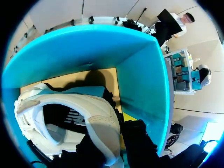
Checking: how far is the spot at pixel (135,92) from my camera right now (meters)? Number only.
0.126
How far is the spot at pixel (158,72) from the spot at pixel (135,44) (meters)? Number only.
0.042
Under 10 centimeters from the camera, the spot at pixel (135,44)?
yes
